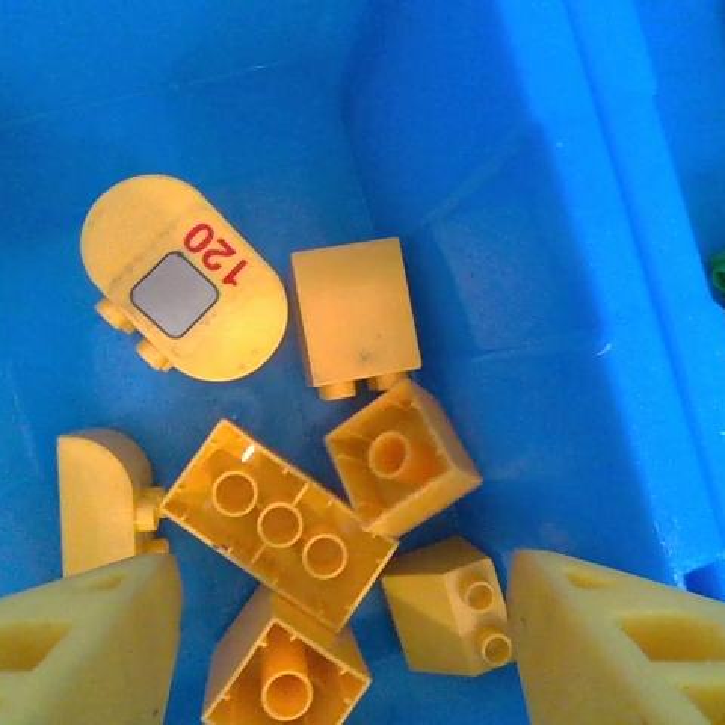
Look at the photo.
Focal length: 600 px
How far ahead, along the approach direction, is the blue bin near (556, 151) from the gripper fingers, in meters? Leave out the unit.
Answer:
0.033
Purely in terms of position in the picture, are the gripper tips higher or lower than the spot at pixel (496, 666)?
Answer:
higher
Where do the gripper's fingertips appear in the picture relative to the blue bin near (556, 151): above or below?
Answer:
below
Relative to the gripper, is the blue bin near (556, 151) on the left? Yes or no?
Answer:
no
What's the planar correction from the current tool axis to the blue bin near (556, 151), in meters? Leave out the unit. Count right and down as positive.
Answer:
(0.035, -0.061)
